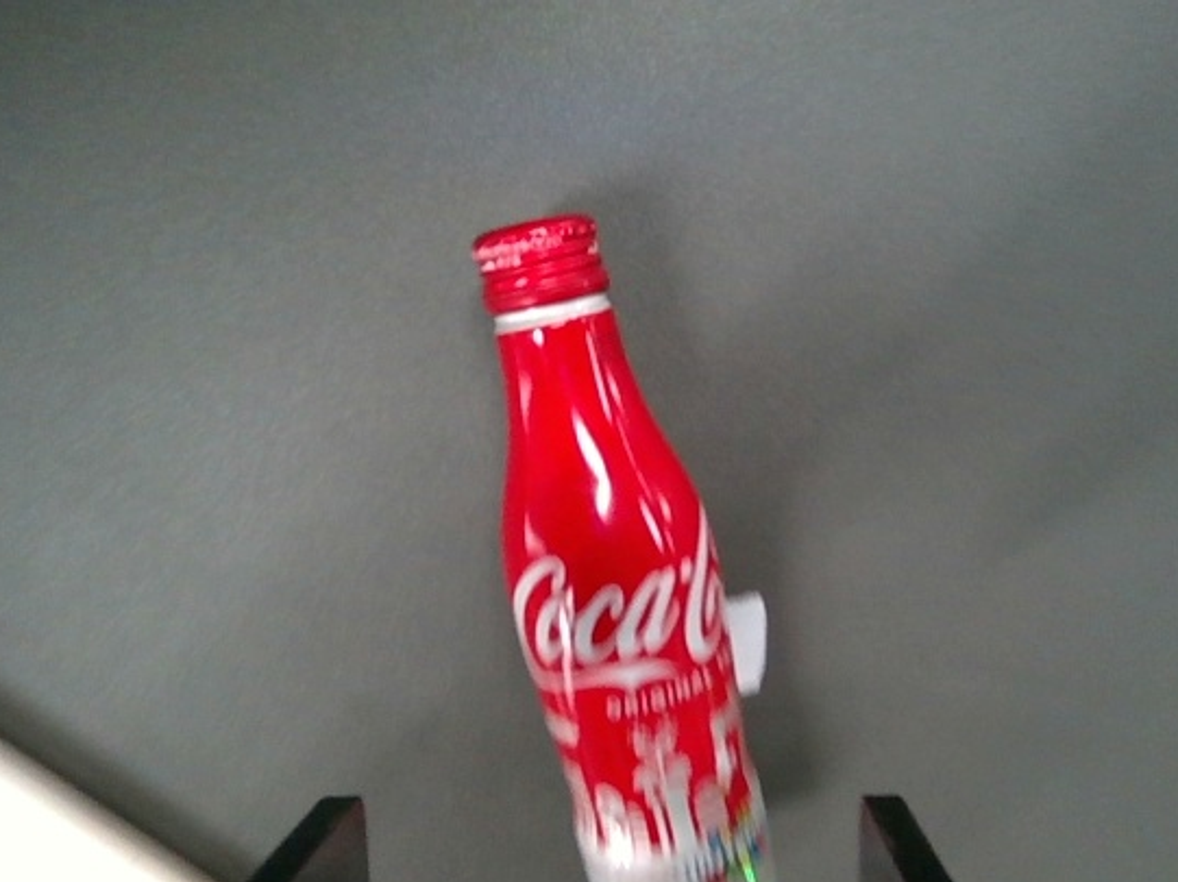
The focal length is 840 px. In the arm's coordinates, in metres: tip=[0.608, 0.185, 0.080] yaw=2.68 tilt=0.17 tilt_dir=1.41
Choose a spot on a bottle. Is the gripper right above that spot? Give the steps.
Bottle: at (615, 608)
Where the gripper would land: (605, 724)
Error right in the image ≈ 0.003 m
Error up in the image ≈ 0.027 m
Image right, in the arm's axes = (cos(yaw), sin(yaw)) = (cos(2.68), sin(2.68)) = (-0.895, 0.445)
Image up, in the arm's axes = (-sin(yaw), cos(yaw)) = (-0.445, -0.895)
Move = error right × image right + error up × image up = 0.003 × (-0.895, 0.445) + 0.027 × (-0.445, -0.895) = (-0.015, -0.023) m
Goal = tip + move = (0.608, 0.185) + (-0.015, -0.023) = (0.593, 0.162) m
Distance to move = √((-0.015)² + (-0.023)²) = 0.027 m
Lined up (within 0.02 m)? 0.027 ≥ 0.02, so no
